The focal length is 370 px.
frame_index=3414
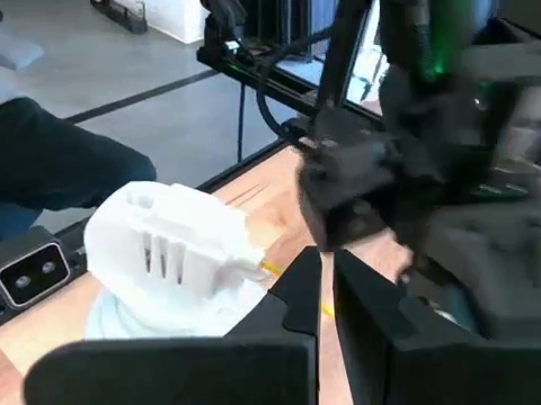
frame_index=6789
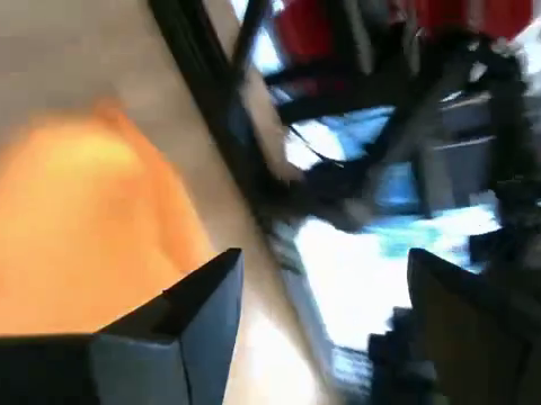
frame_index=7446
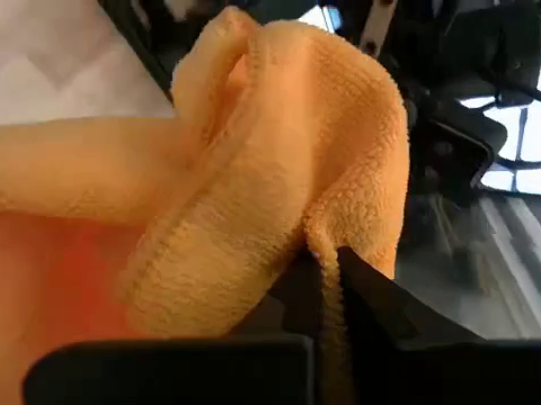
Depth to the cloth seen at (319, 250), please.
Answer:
Roughly 10.0 centimetres
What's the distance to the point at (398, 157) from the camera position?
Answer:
Roughly 10.8 centimetres
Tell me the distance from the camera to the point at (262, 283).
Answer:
Roughly 11.0 centimetres
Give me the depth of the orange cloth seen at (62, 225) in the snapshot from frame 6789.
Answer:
Roughly 25.9 centimetres
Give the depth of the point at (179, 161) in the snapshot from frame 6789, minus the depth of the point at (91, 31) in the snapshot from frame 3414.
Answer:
-238.7 centimetres
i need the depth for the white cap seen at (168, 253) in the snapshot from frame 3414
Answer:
Roughly 10.6 centimetres
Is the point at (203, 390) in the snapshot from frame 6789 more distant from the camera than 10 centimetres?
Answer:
No
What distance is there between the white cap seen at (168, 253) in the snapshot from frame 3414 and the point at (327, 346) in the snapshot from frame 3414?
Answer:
Roughly 24.3 centimetres
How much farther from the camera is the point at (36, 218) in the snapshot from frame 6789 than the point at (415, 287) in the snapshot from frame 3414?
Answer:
6.7 centimetres
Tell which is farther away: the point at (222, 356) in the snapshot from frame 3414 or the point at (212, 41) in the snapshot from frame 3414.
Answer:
The point at (212, 41) in the snapshot from frame 3414
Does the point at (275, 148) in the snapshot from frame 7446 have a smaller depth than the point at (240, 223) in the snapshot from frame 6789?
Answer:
Yes
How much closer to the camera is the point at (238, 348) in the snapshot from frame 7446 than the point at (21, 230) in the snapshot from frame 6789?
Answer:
20.1 centimetres
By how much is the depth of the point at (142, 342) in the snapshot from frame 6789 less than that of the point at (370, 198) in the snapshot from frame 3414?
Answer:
12.4 centimetres
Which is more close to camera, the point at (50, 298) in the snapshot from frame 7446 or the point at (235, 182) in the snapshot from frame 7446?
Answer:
The point at (235, 182) in the snapshot from frame 7446
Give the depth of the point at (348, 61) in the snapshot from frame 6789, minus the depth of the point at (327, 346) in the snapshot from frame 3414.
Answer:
41.8 centimetres
